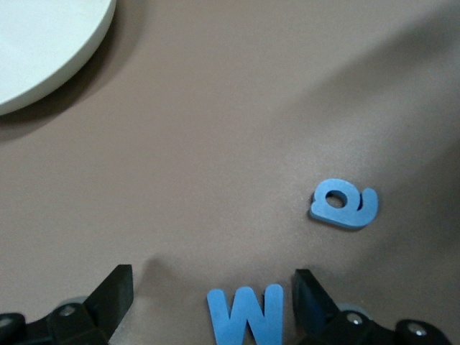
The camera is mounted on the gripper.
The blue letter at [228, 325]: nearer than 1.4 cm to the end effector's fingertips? No.
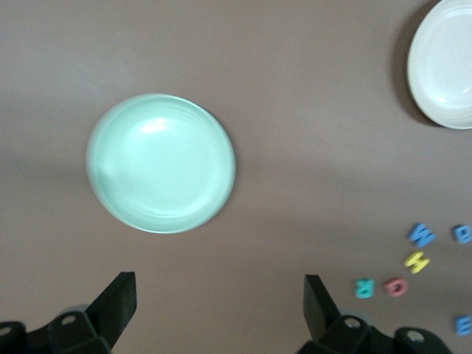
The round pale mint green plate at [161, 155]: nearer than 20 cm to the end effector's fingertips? No.
